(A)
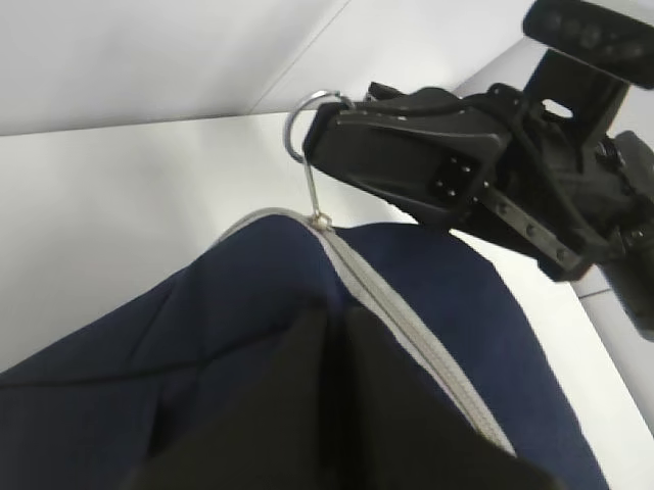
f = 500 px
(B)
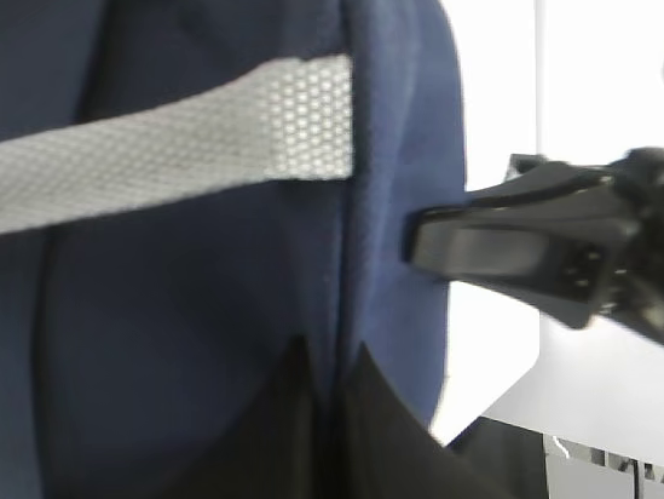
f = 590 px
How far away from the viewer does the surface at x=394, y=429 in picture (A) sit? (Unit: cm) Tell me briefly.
About 6.9 centimeters.
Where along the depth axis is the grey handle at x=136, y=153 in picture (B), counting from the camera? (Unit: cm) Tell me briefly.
About 10.3 centimeters from the camera.
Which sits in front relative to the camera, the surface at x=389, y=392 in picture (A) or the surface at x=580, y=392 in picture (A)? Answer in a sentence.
The surface at x=389, y=392 in picture (A) is closer to the camera.
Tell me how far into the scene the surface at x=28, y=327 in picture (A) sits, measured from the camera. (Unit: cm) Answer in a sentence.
That's 29.9 centimeters.
